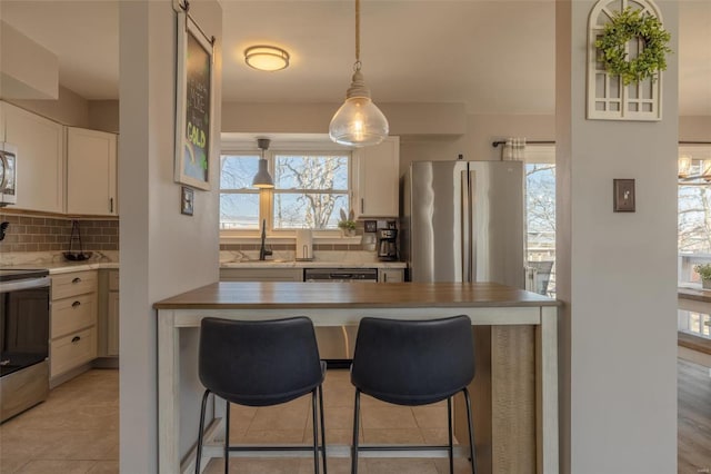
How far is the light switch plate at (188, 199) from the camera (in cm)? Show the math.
Endpoints: (187, 187), (186, 215)
True size ≈ 14.0 cm
Size in pixels = sqrt((187 - 186)^2 + (215 - 187)^2) = 28 px
Focal length ≈ 370 px
Distance from the camera = focal length * true size / size in pixels = 370 * 14.0 / 28 = 185.0 cm
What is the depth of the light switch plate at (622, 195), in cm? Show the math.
Endpoints: (624, 178), (624, 212)
True size ≈ 13.7 cm
Size in pixels = 212 - 178 = 34 px
Distance from the camera = focal length * true size / size in pixels = 370 * 13.7 / 34 = 149.1 cm
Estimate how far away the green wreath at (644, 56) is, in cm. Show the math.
Endpoints: (629, 5), (628, 85)
True size ≈ 31.2 cm
Size in pixels = sqrt((629 - 628)^2 + (85 - 5)^2) = 80 px
Distance from the camera = focal length * true size / size in pixels = 370 * 31.2 / 80 = 144.3 cm
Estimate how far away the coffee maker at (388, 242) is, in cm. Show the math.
Endpoints: (387, 227), (387, 261)
True size ≈ 35.6 cm
Size in pixels = 261 - 227 = 34 px
Distance from the camera = focal length * true size / size in pixels = 370 * 35.6 / 34 = 387.4 cm
